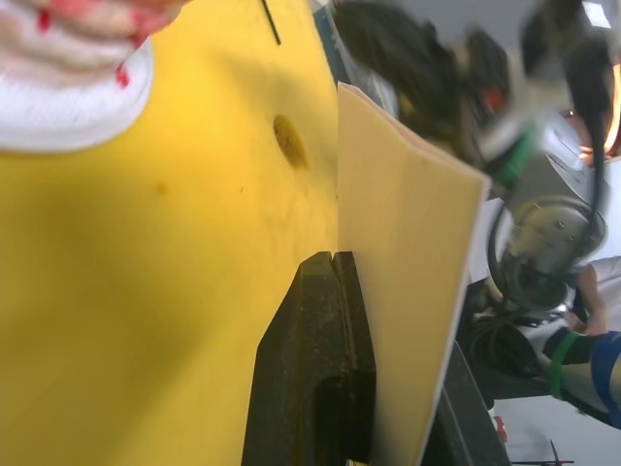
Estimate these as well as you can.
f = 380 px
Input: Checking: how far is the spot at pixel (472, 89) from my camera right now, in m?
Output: 0.198
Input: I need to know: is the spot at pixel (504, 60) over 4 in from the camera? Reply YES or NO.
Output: YES
